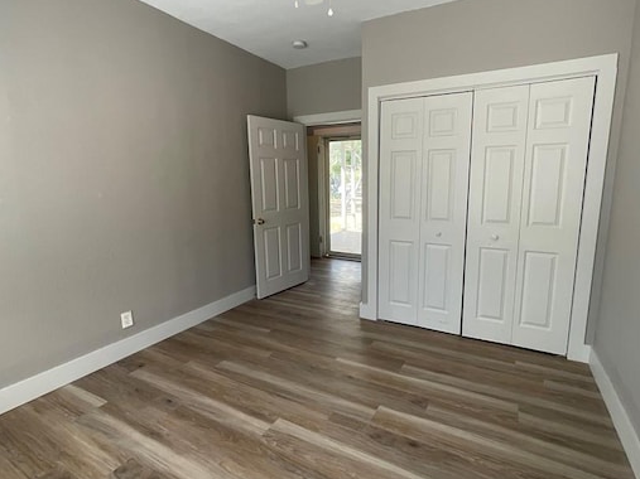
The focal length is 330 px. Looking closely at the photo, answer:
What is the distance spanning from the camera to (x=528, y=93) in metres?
2.21

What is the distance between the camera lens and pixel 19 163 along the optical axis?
203 centimetres

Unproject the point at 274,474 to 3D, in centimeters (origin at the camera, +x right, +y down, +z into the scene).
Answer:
(-20, 107, 157)

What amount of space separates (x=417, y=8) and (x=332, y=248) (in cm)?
417

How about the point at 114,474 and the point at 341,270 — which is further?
the point at 341,270

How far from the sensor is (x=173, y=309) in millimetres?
3004

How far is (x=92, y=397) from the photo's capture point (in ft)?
7.22

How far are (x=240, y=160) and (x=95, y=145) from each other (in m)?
1.36

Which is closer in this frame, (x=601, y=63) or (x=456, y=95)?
(x=601, y=63)

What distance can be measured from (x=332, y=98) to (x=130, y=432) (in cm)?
344

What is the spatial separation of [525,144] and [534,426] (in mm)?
1792

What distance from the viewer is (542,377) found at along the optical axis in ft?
7.11

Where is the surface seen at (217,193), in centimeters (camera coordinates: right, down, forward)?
(-98, -46, 330)

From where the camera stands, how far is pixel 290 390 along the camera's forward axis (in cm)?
218

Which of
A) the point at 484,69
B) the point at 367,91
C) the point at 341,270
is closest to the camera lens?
the point at 484,69

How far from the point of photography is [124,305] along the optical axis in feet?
8.66

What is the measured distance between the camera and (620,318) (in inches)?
70.7

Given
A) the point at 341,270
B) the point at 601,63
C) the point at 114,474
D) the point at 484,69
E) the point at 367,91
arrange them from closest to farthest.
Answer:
the point at 114,474 < the point at 601,63 < the point at 484,69 < the point at 367,91 < the point at 341,270

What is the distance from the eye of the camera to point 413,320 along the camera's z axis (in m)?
2.95

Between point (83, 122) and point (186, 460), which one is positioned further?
point (83, 122)

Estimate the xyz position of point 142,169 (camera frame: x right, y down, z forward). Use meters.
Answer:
(-1.36, -0.55, 2.65)

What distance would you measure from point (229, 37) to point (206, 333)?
271 centimetres

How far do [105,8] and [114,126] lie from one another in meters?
0.78
